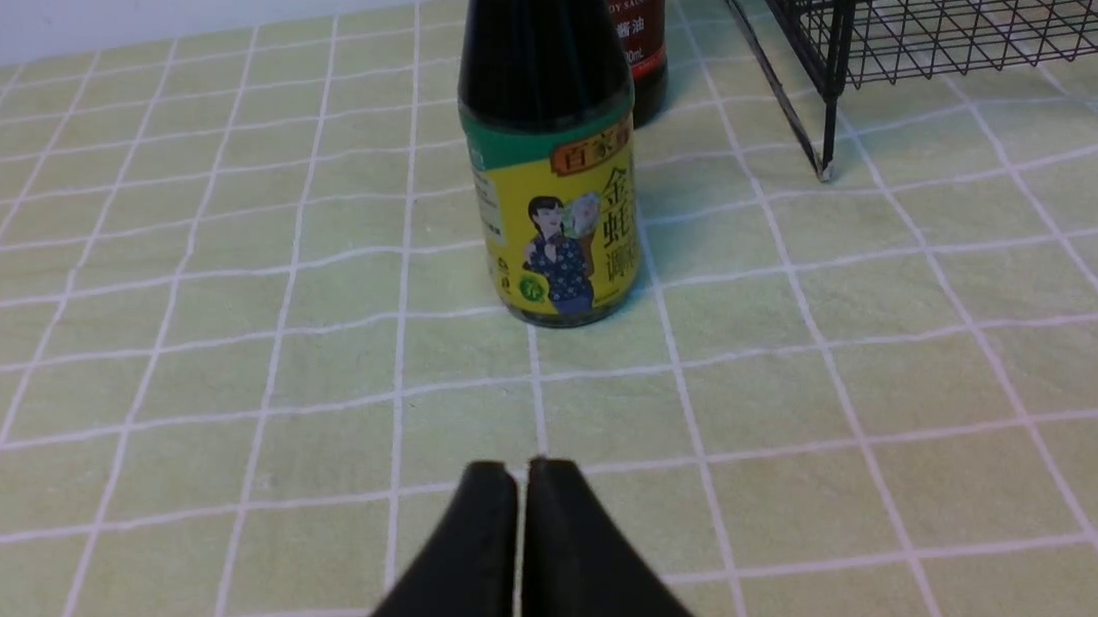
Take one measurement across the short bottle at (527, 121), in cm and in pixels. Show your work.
Real span ≈ 5.5 cm
Edge pixels: (462, 124), (632, 117)
Apparent span = √((632 - 462)² + (124 - 117)²) = 170 px
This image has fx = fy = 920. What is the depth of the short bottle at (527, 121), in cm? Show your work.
Depth = focal length × real span / apparent span = 920 × 5.5 / 170 = 29.8 cm
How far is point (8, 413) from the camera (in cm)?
34.7
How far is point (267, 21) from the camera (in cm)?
56.2
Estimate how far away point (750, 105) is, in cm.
43.4
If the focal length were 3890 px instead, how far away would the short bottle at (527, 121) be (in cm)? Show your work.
Depth = focal length × real span / apparent span = 3890 × 5.5 / 170 = 125.9 cm
